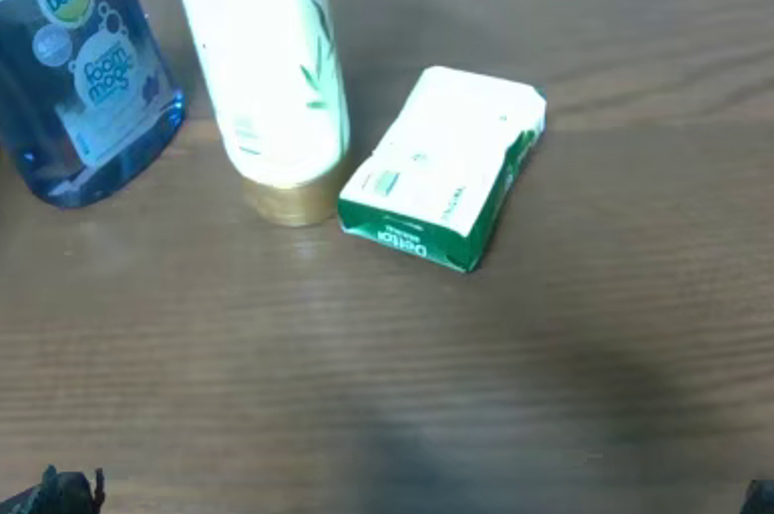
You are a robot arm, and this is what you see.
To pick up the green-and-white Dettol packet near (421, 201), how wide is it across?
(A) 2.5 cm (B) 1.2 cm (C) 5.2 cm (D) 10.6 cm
C
